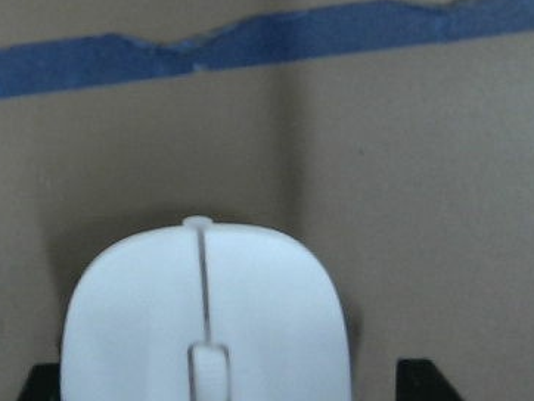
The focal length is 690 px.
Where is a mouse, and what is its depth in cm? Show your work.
Position in the image: (207, 347)
Endpoints: (61, 356), (348, 356)
Apparent size = 348 - 61 = 287 px
Actual size ~ 5.7 cm
Distance = focal length * actual size / apparent size = 690 * 5.7 / 287 = 13.7 cm
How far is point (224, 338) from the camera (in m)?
0.133
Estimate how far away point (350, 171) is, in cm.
14.6
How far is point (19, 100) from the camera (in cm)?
13.6
